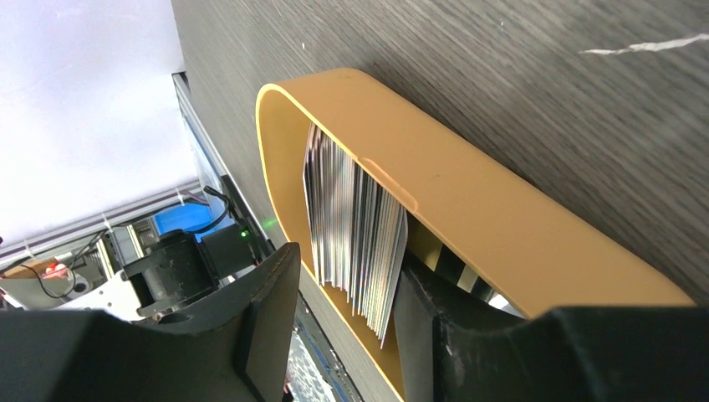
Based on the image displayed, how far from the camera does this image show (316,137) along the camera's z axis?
0.14m

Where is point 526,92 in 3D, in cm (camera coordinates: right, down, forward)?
(4.9, -3.2, 10.1)

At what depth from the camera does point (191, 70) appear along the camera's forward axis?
0.46 meters

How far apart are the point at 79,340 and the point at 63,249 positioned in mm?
877

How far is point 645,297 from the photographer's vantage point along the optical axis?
3.09 inches

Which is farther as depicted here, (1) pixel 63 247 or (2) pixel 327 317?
(1) pixel 63 247

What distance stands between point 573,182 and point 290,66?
0.17m

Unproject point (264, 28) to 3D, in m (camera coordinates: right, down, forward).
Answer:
(-0.055, -0.113, 0.229)

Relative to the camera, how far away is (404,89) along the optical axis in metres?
0.14

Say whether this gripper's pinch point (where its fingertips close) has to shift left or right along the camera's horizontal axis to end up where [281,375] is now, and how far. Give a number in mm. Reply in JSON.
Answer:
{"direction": "left", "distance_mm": 17}

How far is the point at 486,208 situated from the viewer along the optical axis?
0.310 feet

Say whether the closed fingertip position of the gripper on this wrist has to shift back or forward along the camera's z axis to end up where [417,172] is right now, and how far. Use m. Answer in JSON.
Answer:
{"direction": "back", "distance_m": 0.047}

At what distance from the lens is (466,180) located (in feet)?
0.33

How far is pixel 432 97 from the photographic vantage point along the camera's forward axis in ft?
0.43

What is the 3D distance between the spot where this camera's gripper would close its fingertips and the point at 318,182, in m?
0.03

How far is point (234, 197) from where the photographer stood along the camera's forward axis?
1.632 feet

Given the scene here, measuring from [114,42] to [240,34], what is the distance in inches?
14.05

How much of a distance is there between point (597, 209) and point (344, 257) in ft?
0.31

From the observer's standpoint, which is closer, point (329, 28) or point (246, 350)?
point (246, 350)

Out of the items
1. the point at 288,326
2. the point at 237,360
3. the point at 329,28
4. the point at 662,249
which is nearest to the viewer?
the point at 237,360

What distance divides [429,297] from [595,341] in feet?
0.18

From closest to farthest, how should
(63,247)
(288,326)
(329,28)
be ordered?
(288,326) → (329,28) → (63,247)

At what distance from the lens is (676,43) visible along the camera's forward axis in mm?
71

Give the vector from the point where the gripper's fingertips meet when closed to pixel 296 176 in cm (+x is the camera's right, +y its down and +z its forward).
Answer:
(-2.6, -3.4, 4.4)

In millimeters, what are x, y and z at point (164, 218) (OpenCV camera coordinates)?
(-402, 27, 778)

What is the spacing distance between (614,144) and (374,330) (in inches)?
4.59

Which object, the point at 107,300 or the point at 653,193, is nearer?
the point at 653,193
